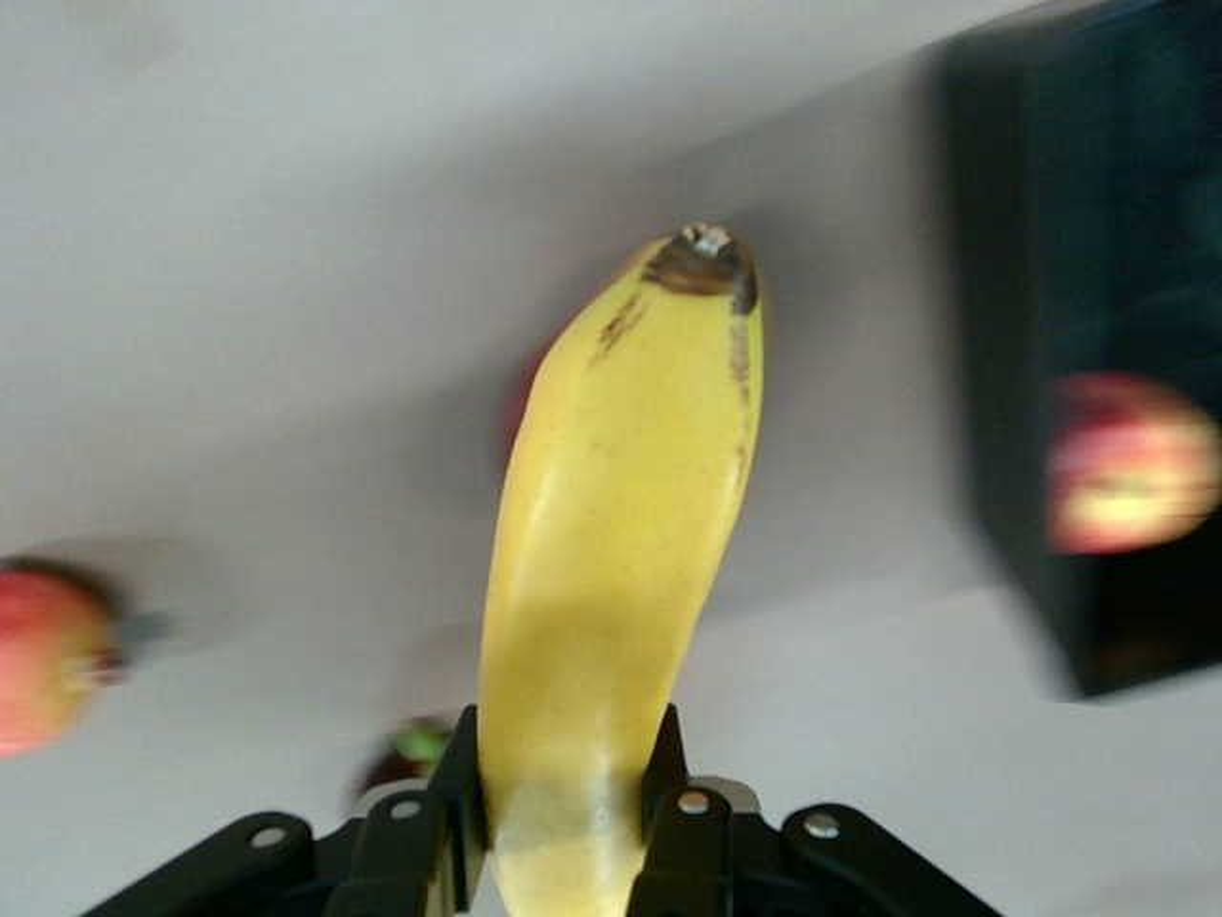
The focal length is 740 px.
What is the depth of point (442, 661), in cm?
38.3
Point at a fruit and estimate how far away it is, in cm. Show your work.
Position in the image: (631, 463)
Opposite edges: (496, 537), (706, 596)
Size in pixels = √((706 − 496)² + (596 − 537)²) = 218 px
Actual size ≈ 3.5 cm
Distance = focal length × actual size / size in pixels = 740 × 3.5 / 218 = 11.9 cm
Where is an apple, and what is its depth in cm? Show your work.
Position in the image: (58, 625)
Opposite edges: (60, 575), (60, 736)
Size in pixels = 736 − 575 = 161 px
Actual size ≈ 6.8 cm
Distance = focal length × actual size / size in pixels = 740 × 6.8 / 161 = 31.3 cm
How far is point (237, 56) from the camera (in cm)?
24.2
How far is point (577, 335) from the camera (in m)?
0.11
